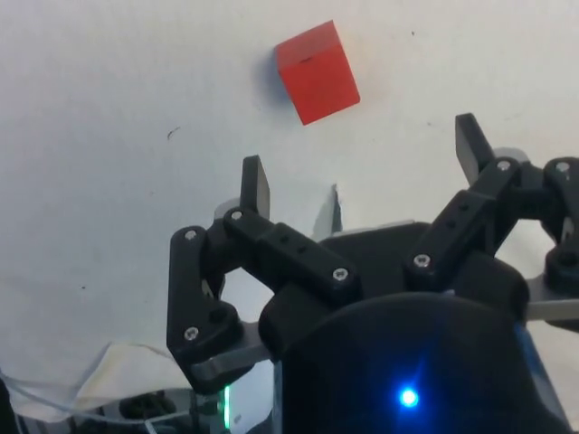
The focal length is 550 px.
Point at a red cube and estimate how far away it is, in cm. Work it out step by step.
Pixel: (314, 70)
Edges: (300, 34), (334, 112)
Apparent size = √((334 − 300)² + (112 − 34)²) = 85 px
True size ≈ 6.6 cm
Depth = focal length × true size / apparent size = 550 × 6.6 / 85 = 42.7 cm
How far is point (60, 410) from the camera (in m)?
0.705
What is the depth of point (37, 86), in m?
0.452
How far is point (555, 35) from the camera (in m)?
0.446
